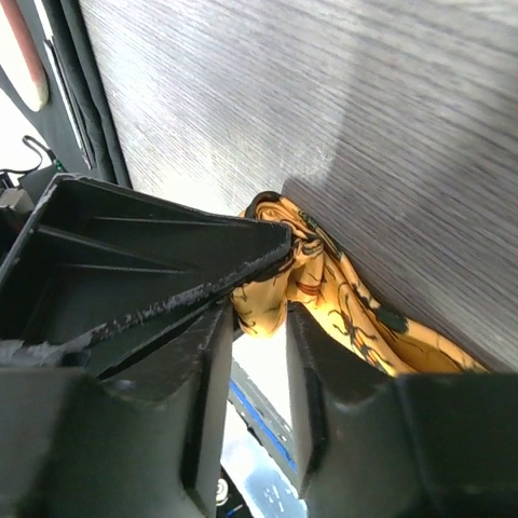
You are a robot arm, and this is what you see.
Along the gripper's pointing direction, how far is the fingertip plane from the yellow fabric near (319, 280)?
roughly 1.0 cm
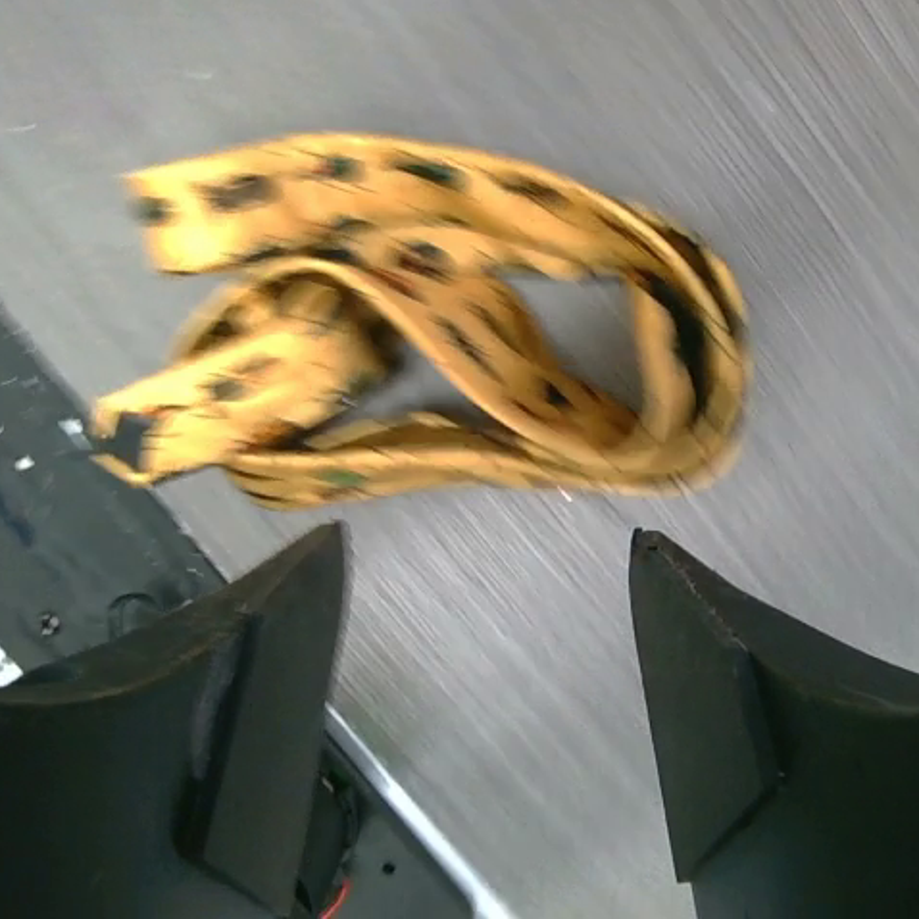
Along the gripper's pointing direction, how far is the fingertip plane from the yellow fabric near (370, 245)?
roughly 15.9 cm
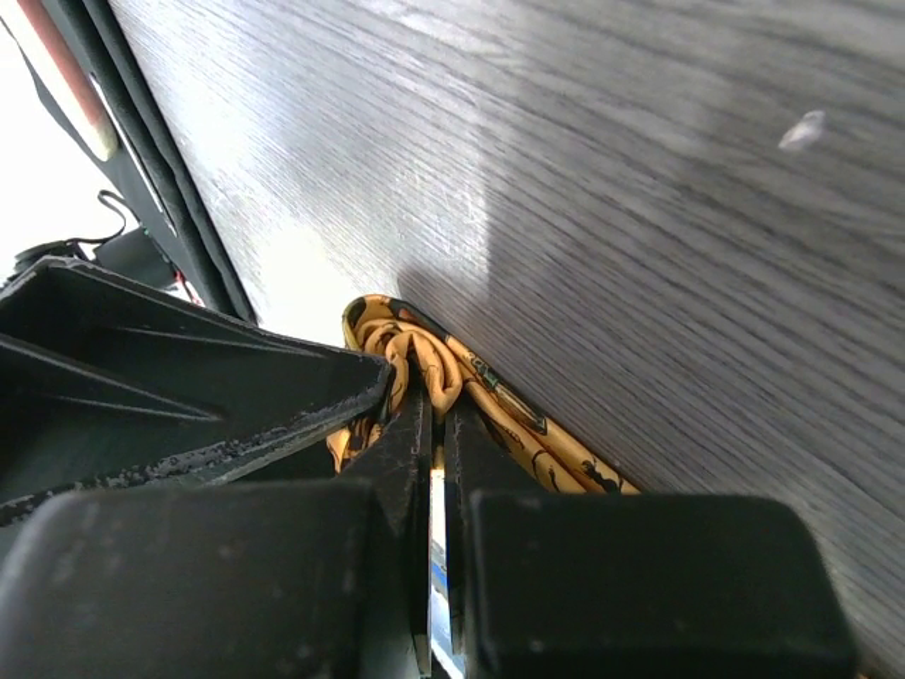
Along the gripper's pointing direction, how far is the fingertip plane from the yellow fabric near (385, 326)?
roughly 1.7 cm
